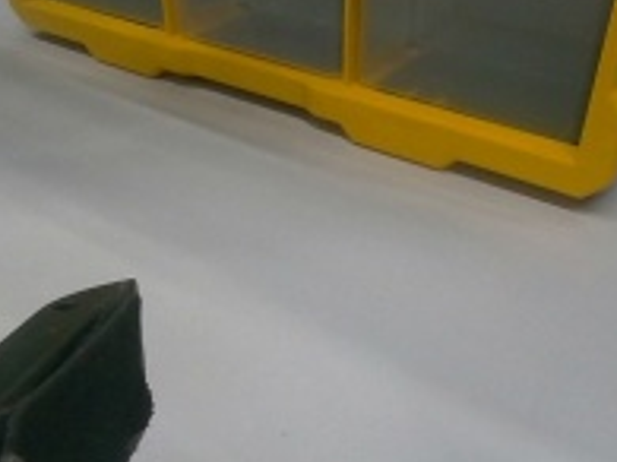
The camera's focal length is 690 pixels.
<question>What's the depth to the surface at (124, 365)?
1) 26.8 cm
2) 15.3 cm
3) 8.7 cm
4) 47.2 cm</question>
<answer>3)</answer>
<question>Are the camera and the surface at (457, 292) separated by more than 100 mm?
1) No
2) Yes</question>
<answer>2)</answer>
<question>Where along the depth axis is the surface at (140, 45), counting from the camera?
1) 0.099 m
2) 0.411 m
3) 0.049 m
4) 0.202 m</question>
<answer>2)</answer>
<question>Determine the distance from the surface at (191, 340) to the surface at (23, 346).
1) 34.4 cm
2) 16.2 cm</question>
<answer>2)</answer>
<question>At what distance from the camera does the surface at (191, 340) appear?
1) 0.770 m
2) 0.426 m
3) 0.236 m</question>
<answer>3)</answer>
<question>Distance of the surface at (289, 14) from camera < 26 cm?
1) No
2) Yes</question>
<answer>1)</answer>
